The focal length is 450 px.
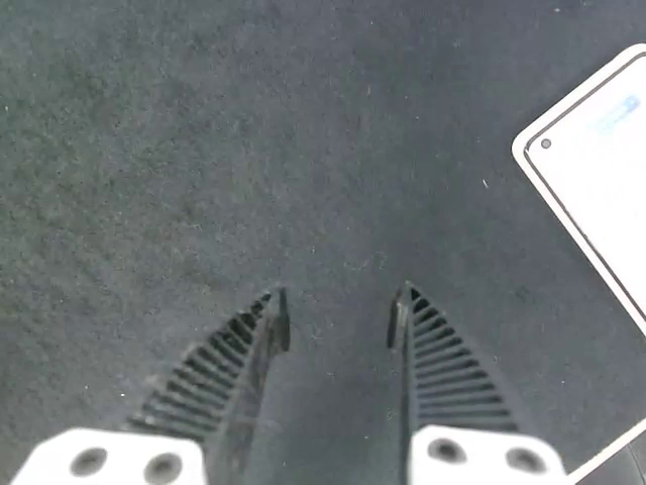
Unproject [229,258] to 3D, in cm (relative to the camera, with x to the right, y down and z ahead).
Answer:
(-5.1, 0.8, 22.9)

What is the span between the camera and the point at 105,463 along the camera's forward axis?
0.073m

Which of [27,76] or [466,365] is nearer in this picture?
[466,365]

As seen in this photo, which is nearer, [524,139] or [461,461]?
[461,461]

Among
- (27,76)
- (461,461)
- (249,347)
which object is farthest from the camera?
(27,76)

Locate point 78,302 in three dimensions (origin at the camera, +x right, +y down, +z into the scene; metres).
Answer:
(-0.129, 0.030, 0.233)

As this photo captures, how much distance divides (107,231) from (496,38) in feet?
0.690

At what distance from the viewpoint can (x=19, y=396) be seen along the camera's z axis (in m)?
0.241

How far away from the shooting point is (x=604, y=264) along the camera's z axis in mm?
227

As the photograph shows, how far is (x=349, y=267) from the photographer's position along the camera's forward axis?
0.749ft

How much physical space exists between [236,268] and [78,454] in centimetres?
15.7

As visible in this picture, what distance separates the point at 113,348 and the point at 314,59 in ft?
0.580

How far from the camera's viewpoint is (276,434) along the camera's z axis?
0.791 feet

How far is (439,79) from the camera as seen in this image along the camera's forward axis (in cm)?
21.7

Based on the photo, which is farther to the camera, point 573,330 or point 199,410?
point 573,330

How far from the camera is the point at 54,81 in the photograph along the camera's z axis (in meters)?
0.218

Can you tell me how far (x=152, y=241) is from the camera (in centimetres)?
22.8

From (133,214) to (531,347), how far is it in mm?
211

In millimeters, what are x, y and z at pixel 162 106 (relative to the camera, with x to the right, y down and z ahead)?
(-82, -65, 220)

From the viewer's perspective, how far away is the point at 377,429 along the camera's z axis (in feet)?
0.787

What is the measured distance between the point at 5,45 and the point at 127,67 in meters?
0.060

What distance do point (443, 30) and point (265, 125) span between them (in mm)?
95

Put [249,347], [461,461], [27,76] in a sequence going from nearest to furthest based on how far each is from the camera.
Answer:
[461,461] → [249,347] → [27,76]
